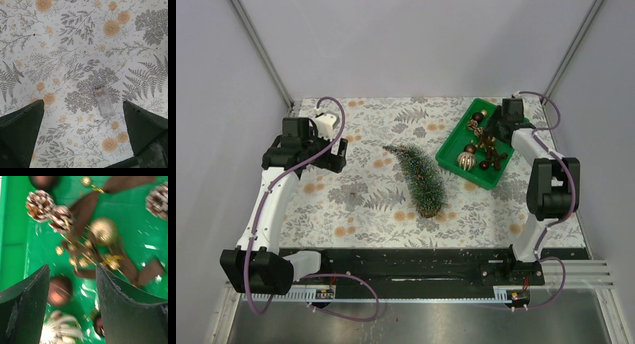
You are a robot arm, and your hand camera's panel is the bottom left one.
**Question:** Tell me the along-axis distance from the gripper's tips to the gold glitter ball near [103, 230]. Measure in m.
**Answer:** approximately 0.068 m

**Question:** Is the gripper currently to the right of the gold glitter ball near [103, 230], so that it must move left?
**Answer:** no

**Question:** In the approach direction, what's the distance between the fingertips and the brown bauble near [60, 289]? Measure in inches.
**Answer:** approximately 0.8 in

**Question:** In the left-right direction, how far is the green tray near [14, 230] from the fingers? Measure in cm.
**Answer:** left by 8.9 cm

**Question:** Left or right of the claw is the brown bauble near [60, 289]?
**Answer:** left

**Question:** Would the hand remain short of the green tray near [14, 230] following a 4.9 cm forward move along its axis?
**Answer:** yes

